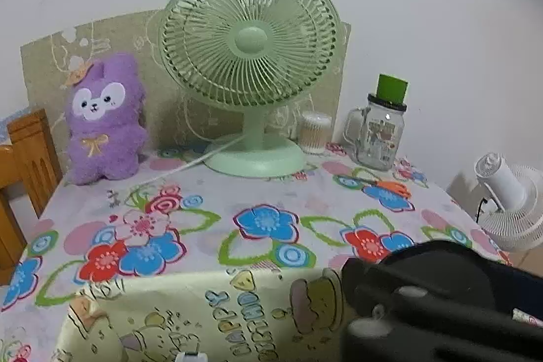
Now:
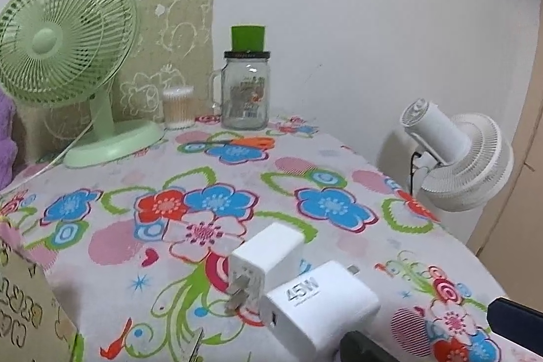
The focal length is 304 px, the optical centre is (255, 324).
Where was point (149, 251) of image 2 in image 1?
hidden
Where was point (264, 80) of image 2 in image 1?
[398, 129]
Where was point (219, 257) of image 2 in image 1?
hidden
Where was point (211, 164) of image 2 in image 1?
[377, 207]
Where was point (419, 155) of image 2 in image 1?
[486, 201]
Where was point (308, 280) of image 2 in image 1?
hidden
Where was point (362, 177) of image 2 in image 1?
[476, 236]
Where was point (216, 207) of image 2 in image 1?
hidden
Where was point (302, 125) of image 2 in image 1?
[412, 170]
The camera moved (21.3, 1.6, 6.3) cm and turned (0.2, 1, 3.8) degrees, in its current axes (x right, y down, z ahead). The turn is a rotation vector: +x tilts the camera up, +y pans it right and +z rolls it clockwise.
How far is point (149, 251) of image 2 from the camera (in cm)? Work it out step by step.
Same point in image 1: hidden, so can't triangulate
Depth by eye ≈ 22.7 cm
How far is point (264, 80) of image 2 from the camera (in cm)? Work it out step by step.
Same point in image 1: (398, 129)
Lens distortion: too large to triangulate
Depth by eye ≈ 36.2 cm
